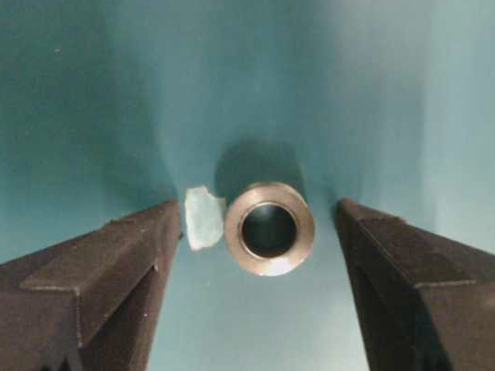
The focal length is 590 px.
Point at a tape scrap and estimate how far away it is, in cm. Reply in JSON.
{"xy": [202, 217], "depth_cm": 16.9}
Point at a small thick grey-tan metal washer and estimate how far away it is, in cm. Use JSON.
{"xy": [270, 230], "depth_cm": 17.1}
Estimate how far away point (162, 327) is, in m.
0.175
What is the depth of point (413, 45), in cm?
16.2
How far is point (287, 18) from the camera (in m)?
0.160
